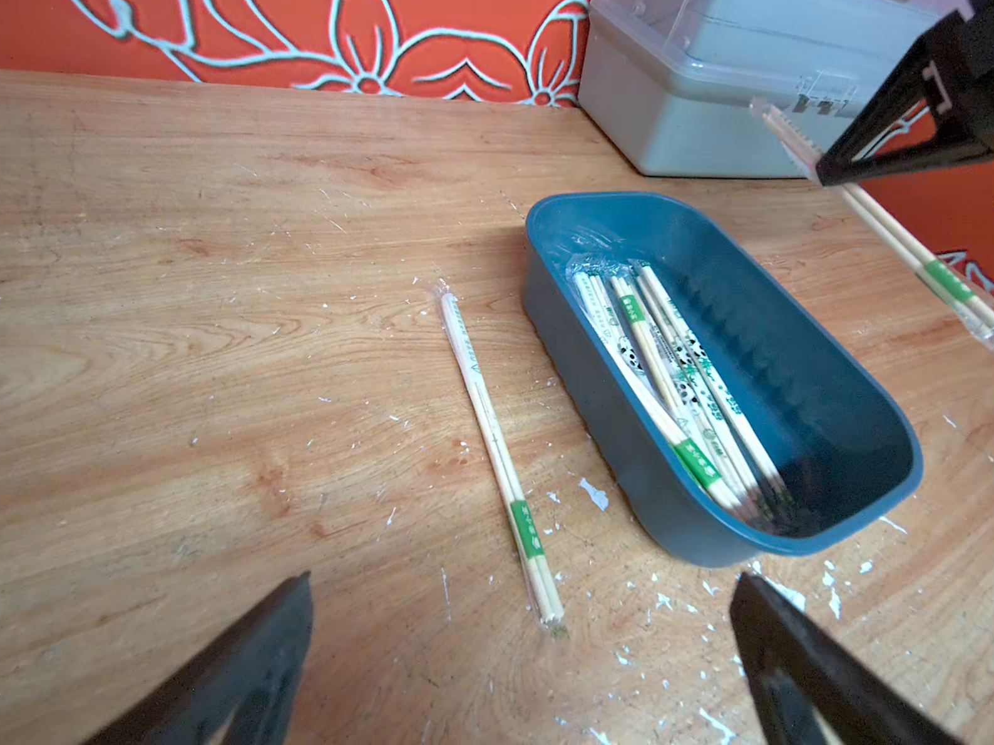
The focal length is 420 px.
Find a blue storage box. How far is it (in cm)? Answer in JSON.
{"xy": [830, 425], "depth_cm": 26.8}
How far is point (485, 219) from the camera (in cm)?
37.9
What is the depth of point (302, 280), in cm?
28.9
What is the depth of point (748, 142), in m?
0.503
